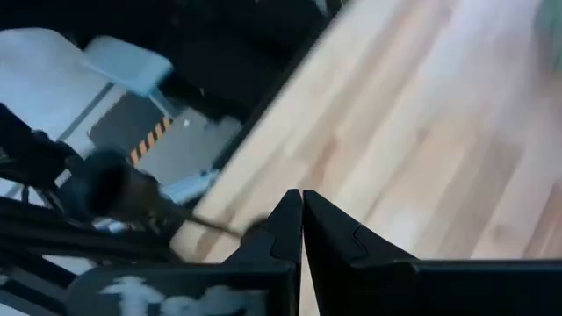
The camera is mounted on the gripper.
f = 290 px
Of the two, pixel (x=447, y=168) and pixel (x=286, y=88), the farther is pixel (x=286, y=88).
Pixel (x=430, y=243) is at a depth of 27.0 centimeters.
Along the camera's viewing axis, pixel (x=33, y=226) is 20.1 centimeters out.
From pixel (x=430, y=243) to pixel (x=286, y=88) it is 25.5 centimeters.
